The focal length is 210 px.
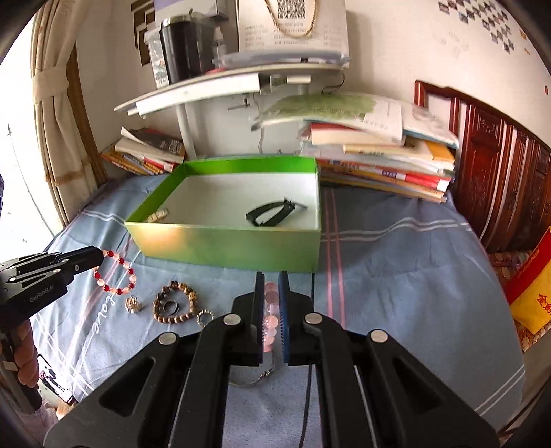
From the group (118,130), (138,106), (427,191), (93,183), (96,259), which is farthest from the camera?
(118,130)

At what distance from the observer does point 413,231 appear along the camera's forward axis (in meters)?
0.281

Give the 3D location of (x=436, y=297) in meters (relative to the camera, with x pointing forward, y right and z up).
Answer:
(0.201, 0.212, -0.094)

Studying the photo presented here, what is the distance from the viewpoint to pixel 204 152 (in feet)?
2.147

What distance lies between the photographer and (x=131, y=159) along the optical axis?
525 mm

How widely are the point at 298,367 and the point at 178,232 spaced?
0.676 feet

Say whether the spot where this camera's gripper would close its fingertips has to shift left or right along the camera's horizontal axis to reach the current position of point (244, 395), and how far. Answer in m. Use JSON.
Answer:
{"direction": "left", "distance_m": 0.027}

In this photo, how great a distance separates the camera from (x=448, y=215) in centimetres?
31.1

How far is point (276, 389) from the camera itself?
0.510 ft

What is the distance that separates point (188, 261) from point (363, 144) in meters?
0.336

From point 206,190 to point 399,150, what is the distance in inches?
15.10

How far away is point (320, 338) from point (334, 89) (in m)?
0.515

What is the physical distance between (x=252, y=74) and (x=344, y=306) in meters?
0.328

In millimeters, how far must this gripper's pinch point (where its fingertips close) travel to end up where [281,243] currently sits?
105

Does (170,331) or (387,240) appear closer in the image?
(170,331)

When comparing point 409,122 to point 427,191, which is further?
point 427,191

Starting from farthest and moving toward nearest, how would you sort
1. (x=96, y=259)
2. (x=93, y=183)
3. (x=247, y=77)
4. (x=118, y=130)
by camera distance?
(x=118, y=130) > (x=93, y=183) > (x=247, y=77) > (x=96, y=259)

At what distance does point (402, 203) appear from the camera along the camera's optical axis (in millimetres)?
340

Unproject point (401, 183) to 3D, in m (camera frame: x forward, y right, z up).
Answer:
(0.356, 0.254, 0.080)

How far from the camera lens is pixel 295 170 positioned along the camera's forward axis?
0.387 m

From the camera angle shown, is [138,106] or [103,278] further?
[138,106]

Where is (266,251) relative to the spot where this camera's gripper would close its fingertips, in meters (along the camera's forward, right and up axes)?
(0.114, -0.008, 0.005)

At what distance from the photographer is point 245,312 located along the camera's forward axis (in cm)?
7.9

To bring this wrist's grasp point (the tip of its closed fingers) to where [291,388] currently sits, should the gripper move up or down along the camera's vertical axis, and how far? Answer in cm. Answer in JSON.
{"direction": "down", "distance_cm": 11.8}

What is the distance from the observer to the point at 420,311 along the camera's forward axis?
0.634 ft

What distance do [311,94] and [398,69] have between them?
0.289 m

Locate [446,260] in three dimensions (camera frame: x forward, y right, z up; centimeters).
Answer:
(23.9, 26.6, -5.5)
